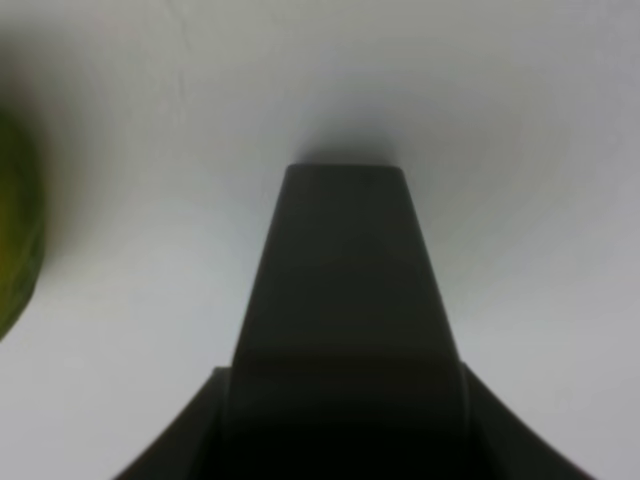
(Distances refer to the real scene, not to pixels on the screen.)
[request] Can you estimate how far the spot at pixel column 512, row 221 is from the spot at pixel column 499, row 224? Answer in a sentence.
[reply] The actual distance between the spot at pixel column 499, row 224 and the spot at pixel column 512, row 221 is close to 0.004 m.
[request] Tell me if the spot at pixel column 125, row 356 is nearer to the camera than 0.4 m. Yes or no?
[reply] yes
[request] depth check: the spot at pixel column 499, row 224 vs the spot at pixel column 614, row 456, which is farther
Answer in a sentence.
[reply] From the camera's viewpoint, the farther of the spot at pixel column 499, row 224 and the spot at pixel column 614, row 456 is the spot at pixel column 614, row 456.
